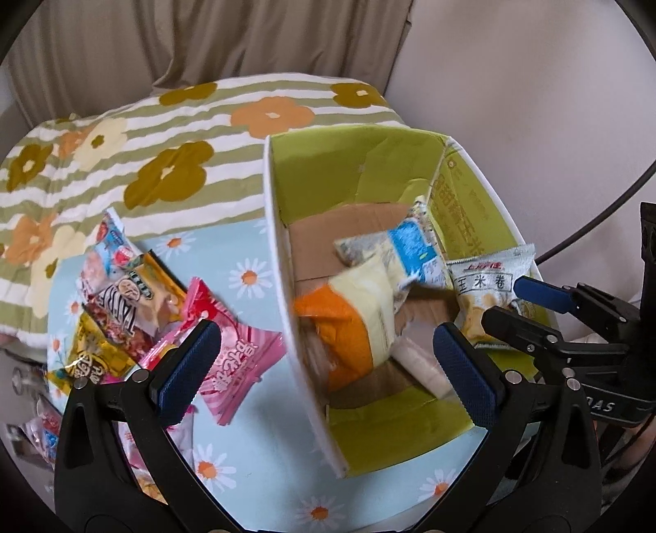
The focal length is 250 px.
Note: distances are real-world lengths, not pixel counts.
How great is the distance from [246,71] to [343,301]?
128.6cm

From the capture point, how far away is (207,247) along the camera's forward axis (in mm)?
307

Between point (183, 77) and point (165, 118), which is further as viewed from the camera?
point (183, 77)

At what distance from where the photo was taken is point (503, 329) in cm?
11.3

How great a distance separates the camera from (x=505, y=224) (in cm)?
23.8

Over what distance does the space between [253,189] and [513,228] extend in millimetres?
559

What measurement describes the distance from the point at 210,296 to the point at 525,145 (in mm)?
851

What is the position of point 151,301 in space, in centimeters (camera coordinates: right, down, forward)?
(-17.6, 5.1, 20.4)

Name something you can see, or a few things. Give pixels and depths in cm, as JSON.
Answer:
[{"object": "daisy cloth", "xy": [254, 410], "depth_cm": 21.8}, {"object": "green cardboard box", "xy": [279, 254], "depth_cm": 18.1}, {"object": "grey corn-roll packet", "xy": [488, 291], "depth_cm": 21.3}]

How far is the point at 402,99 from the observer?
106.0 centimetres

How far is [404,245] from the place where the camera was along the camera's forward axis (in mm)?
250

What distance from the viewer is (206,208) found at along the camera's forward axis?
55.0cm

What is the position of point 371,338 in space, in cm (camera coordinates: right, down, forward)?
(3.9, 7.7, 21.0)

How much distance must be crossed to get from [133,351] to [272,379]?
0.151m

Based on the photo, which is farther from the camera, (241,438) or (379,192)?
(379,192)

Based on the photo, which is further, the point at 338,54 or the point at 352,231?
the point at 338,54

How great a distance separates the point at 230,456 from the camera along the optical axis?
0.184 meters

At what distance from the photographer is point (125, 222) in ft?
1.559
